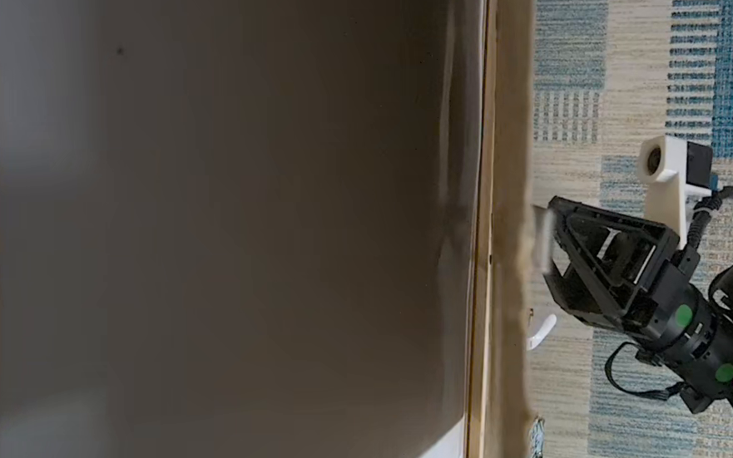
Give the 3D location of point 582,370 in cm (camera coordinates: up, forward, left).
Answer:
(-18.6, 72.8, -30.2)

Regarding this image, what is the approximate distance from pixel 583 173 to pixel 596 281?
451 mm

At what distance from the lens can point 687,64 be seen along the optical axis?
2.259ft

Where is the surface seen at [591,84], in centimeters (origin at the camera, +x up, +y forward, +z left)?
(18.8, 74.1, -31.2)

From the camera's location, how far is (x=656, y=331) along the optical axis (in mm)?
333

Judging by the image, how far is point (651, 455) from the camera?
0.687 meters

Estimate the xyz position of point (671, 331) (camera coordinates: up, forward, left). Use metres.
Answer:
(-0.065, 0.345, -0.209)

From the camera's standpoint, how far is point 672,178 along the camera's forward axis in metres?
0.370

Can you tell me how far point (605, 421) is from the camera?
2.344 ft

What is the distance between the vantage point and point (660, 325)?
333 mm

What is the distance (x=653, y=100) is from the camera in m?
0.706

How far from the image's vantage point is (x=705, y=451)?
65.7 cm

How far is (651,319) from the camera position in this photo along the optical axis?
32.9cm
